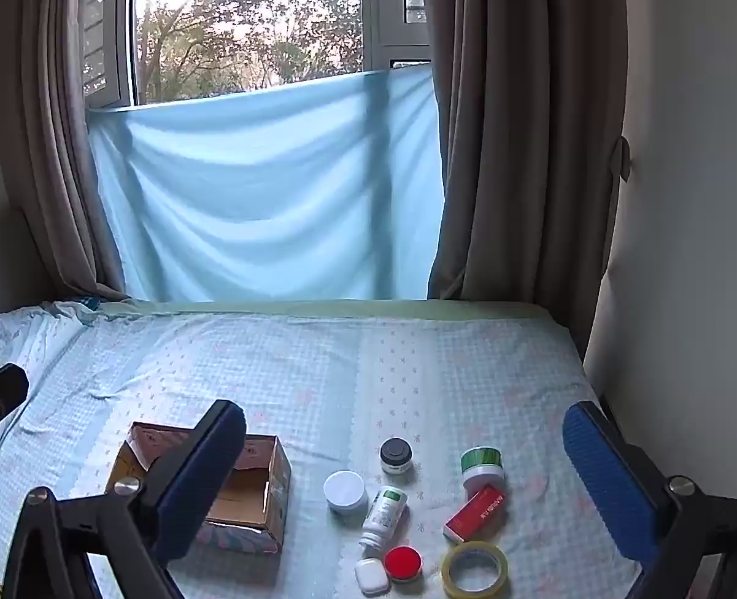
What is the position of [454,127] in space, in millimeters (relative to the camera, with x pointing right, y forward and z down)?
(191, 786, -397)

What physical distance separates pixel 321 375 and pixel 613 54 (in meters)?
1.023

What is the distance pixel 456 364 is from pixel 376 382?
0.593 ft

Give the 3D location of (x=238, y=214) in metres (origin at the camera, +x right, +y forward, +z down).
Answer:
(-0.432, 1.168, -0.277)

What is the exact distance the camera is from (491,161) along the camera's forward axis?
2.584ft

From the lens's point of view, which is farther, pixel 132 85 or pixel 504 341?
pixel 132 85

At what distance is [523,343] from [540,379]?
0.117m

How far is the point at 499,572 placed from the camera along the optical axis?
395mm

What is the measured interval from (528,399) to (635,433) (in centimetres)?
33.7

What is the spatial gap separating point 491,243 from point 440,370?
35.5 cm

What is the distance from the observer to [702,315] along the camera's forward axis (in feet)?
1.627

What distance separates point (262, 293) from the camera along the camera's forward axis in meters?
1.314

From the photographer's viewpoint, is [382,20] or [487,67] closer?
[487,67]

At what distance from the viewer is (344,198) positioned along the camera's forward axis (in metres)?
1.116

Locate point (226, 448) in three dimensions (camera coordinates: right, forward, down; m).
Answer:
(-0.044, 0.102, 0.045)

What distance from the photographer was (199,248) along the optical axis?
4.088ft

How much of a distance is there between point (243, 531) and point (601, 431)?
524 mm

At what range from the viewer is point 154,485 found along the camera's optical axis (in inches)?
2.86

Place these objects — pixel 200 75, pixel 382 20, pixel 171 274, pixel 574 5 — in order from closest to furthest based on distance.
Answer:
pixel 574 5
pixel 382 20
pixel 200 75
pixel 171 274

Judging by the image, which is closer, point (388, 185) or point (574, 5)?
point (574, 5)

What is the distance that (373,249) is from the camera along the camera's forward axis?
3.931 feet

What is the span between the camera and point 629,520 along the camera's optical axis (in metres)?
0.065

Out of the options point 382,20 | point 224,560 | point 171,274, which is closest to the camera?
point 224,560
